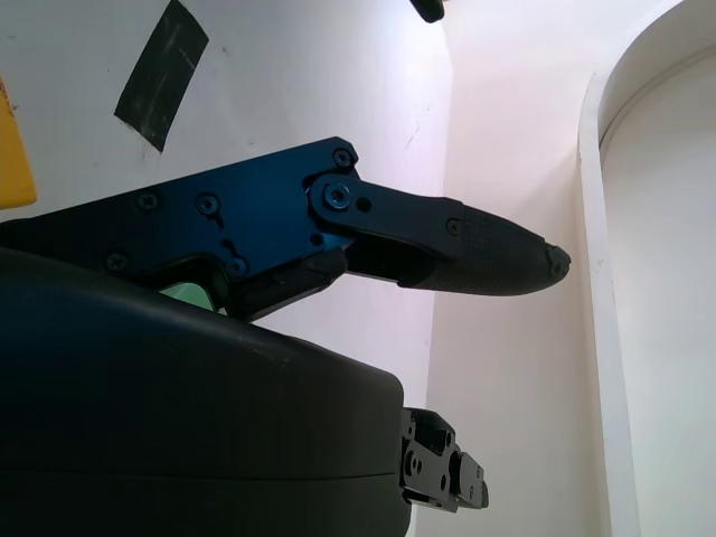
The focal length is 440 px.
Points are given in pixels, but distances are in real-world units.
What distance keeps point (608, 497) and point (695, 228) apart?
1.368 feet

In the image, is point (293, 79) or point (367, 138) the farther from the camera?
point (367, 138)

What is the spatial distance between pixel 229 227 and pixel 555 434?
1.996ft

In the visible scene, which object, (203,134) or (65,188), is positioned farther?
(203,134)

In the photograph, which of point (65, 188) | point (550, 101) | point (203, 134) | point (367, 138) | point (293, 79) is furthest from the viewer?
point (550, 101)

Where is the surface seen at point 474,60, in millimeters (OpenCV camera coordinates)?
(230, -446, 935)

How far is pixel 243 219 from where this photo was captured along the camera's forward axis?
8.3cm

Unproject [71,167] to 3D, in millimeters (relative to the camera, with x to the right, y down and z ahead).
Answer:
(-123, -43, 181)

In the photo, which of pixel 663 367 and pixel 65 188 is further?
pixel 663 367

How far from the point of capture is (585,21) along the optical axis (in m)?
0.852

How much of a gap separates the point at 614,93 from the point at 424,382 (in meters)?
0.562

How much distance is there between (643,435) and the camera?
22.19 inches

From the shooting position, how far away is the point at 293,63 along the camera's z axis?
13.77 inches

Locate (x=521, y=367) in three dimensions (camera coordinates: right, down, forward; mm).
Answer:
(220, 139, 624)

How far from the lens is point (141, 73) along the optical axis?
21.4 centimetres

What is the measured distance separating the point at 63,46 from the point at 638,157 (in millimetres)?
776

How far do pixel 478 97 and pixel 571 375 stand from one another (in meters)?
0.582

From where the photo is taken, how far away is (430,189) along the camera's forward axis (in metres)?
0.750

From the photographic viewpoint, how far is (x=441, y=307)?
709mm

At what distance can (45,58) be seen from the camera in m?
0.174

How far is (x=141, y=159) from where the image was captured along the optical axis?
213 mm

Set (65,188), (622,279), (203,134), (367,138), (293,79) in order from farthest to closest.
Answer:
(622,279)
(367,138)
(293,79)
(203,134)
(65,188)

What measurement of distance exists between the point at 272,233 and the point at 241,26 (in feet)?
0.866
